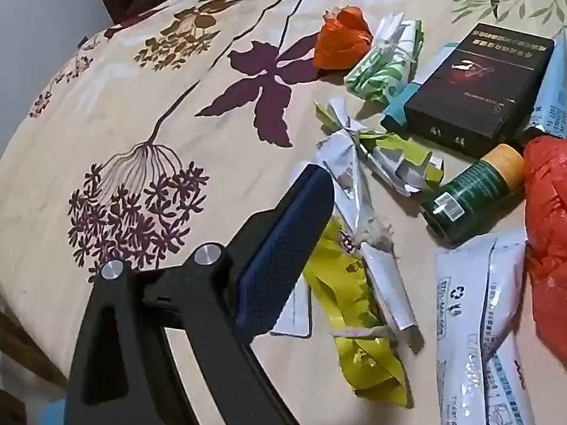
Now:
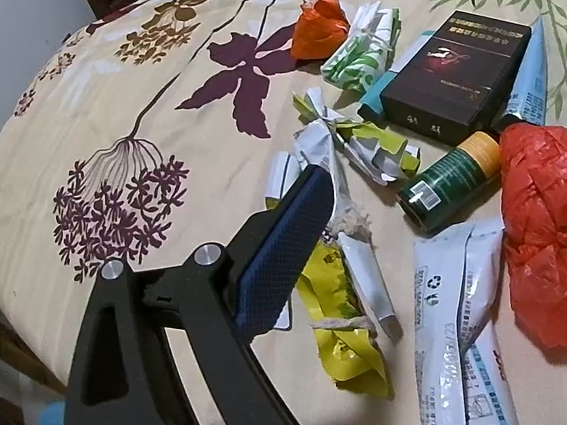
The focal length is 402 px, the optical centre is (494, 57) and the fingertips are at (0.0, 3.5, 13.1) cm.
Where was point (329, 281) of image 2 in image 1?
[351, 290]
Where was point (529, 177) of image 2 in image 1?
[553, 189]
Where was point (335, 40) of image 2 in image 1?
[358, 51]
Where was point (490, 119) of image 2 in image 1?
[513, 131]
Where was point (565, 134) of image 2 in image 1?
out of view
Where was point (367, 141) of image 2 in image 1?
[390, 152]
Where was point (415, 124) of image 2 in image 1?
[438, 136]
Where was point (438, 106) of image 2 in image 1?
[462, 118]
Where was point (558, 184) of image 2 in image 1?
out of view
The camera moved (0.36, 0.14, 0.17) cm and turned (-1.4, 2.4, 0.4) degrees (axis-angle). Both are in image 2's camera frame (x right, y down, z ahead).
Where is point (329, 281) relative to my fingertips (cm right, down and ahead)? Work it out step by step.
Match in image 1: (351, 290)
Lens distortion: too large to triangulate
Depth by eye: about 13.5 cm
Right of the camera: about -6.7 cm
Down from the camera: about 9.1 cm
From the fingertips = (right, down, depth) - fingertips = (-6.7, 9.1, 13.5) - (0.0, 3.5, 13.1) = (-6.7, 5.6, 0.4) cm
Would the fingertips close on that exact spot? no
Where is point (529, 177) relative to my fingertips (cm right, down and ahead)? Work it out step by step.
Match in image 1: (553, 189)
Lens distortion: small
Without the rotation = (553, 189) rotated by (1.4, -2.4, -0.4) degrees = (536, 177)
Shift in x = 536 - 529 = 7 px, too small to triangulate
Depth by eye: about 14.9 cm
Right of the camera: about 1.4 cm
Down from the camera: about 4.6 cm
From the fingertips = (right, down, depth) - fingertips = (1.4, 4.6, 14.9) - (0.0, 3.5, 13.1) = (1.4, 1.1, 1.8) cm
Would the fingertips close on that exact spot? maybe
